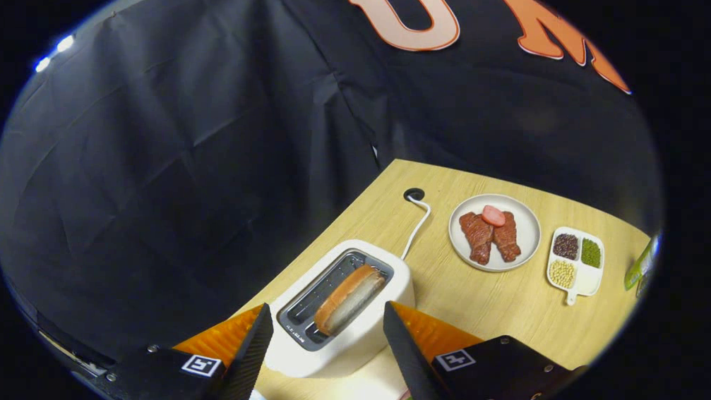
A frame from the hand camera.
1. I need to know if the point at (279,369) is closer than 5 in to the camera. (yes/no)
no
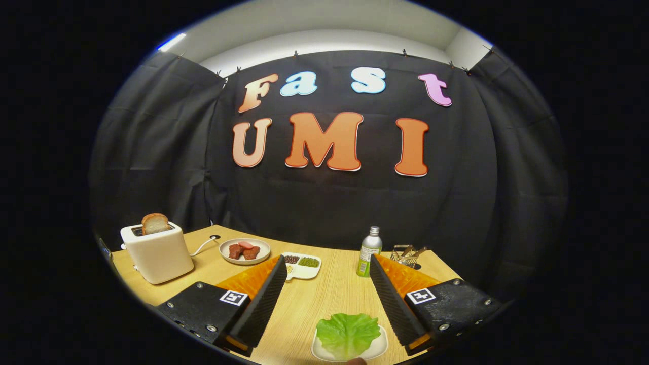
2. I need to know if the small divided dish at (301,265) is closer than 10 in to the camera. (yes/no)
no
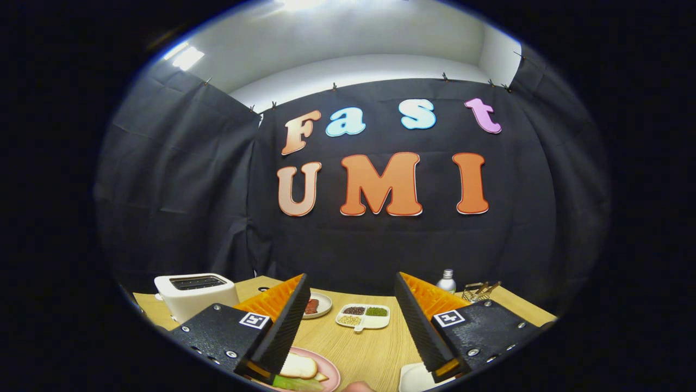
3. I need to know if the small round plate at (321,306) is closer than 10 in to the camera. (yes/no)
no
